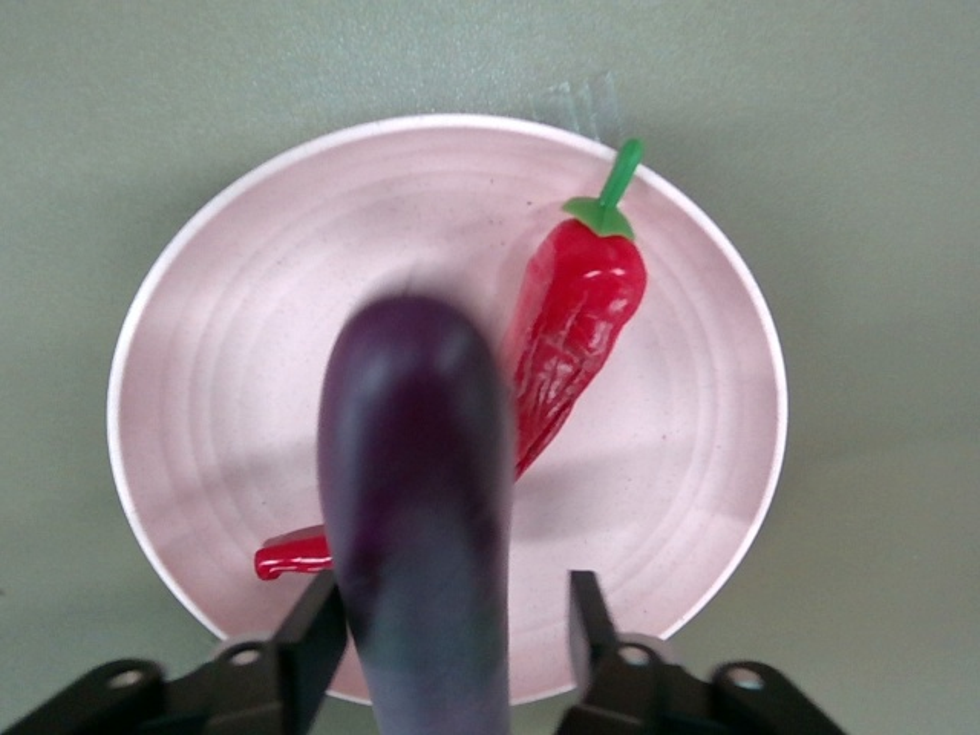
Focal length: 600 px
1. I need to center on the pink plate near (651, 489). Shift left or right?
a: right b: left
a
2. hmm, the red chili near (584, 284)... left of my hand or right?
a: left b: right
b
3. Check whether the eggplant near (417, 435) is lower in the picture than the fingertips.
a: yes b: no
b
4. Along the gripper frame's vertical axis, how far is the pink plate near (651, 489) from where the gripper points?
up 1.9 centimeters
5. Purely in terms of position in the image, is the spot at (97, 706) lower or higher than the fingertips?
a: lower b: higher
a
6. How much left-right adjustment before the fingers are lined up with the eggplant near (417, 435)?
left 0.5 centimeters
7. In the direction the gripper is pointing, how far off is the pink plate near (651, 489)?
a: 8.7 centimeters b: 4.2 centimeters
b
